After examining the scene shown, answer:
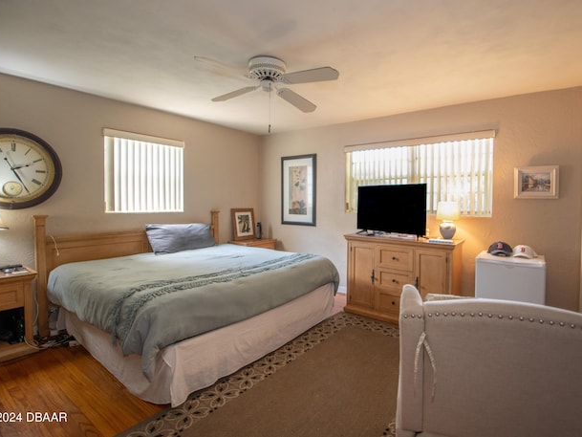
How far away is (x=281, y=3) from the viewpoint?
72.2 inches

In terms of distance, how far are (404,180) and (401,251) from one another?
3.54 feet

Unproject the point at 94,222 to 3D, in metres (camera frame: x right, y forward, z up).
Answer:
(-2.26, 3.55, -0.04)

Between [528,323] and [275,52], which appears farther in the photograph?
[275,52]

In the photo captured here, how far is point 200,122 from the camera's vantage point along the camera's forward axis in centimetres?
462

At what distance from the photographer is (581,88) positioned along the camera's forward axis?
304 cm

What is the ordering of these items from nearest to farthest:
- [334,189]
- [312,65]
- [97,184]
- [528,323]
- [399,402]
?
[528,323], [399,402], [312,65], [97,184], [334,189]

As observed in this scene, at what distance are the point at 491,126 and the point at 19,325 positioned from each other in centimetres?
515

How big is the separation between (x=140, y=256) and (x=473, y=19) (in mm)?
3750

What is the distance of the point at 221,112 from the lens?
4.11m

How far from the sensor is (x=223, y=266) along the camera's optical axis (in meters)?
3.08

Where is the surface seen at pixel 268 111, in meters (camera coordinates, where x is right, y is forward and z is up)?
(-0.30, 4.02, 1.39)

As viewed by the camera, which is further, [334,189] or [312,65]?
[334,189]

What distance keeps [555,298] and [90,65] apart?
16.5 feet

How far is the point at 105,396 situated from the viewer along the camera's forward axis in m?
2.20

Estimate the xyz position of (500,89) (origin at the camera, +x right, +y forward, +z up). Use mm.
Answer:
(2145, 3171, 1323)

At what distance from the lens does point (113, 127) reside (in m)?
3.67

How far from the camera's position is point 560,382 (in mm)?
1028

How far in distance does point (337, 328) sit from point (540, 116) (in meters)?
3.08

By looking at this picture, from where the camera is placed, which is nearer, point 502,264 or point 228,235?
point 502,264

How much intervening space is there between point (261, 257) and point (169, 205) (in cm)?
170

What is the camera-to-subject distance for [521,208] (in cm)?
335

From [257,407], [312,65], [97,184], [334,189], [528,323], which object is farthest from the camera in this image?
[334,189]
